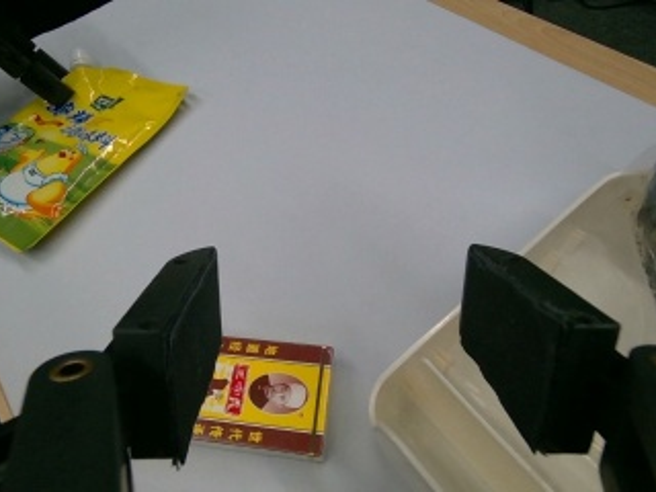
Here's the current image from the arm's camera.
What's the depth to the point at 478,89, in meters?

0.396 meters.

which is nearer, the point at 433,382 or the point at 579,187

The point at 433,382.

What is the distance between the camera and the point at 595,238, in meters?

0.300 meters.

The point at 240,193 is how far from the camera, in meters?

0.349 meters.

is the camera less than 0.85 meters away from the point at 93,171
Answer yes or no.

Yes.

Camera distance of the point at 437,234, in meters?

0.319 meters.

